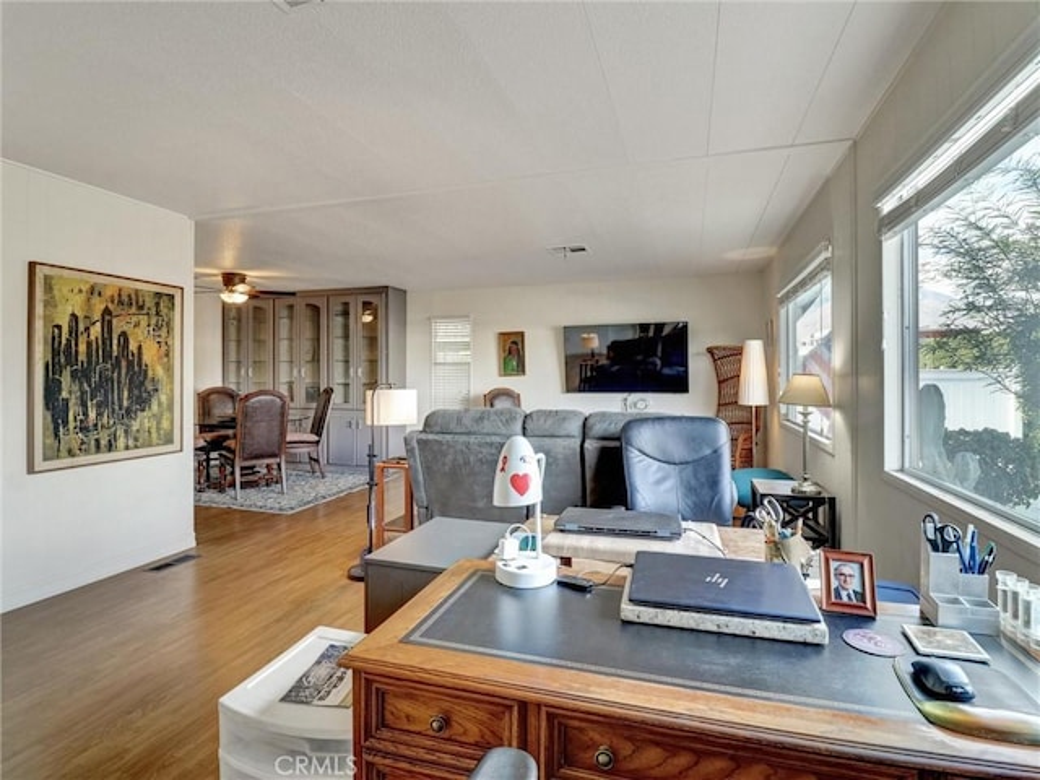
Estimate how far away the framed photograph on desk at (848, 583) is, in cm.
97.2
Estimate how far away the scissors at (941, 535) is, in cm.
97.2
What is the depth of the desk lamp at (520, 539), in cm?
112.6
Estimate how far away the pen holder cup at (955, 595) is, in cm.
92.9
